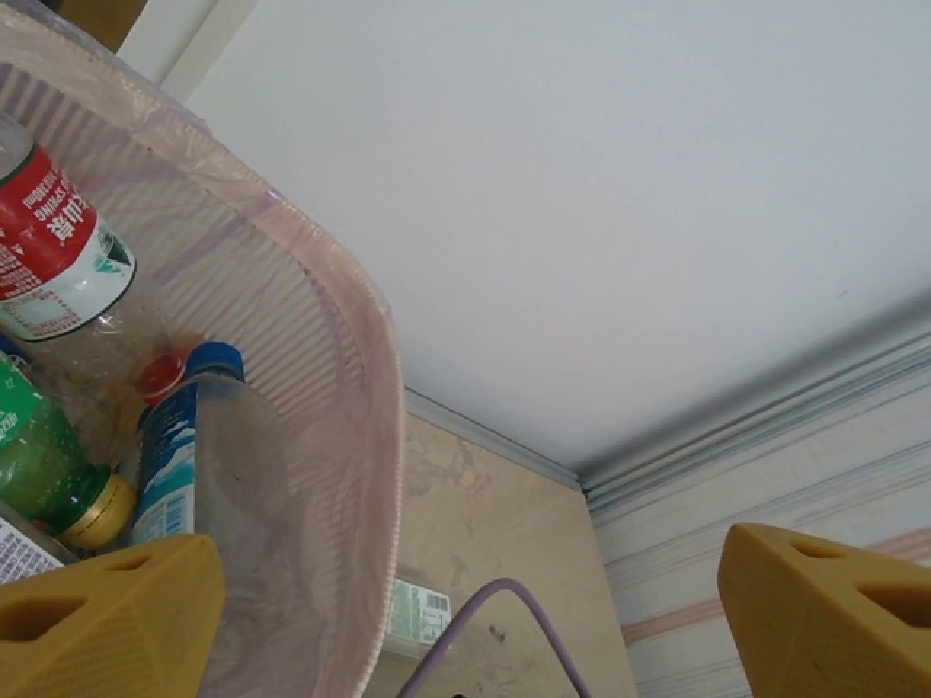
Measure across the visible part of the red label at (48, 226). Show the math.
True size ≈ 4.9 cm
Opposite edges: (48, 157), (48, 279)
Apparent size = 279 - 157 = 122 px
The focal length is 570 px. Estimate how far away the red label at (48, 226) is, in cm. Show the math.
Distance = focal length * true size / apparent size = 570 * 4.9 / 122 = 22.9 cm
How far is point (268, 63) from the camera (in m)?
0.513
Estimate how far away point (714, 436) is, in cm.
99.0
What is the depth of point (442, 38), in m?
0.513
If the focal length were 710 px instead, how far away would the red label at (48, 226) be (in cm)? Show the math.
Distance = focal length * true size / apparent size = 710 * 4.9 / 122 = 28.5 cm
